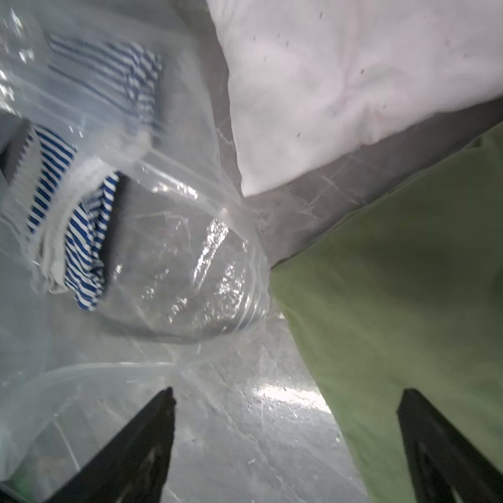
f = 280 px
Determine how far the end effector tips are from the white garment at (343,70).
Something like 16.8 centimetres.

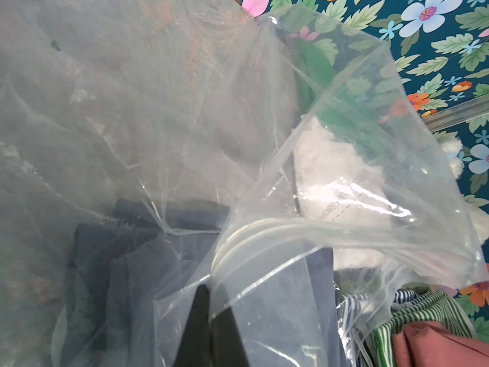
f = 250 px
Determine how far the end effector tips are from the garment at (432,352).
Something like 29.2 centimetres.

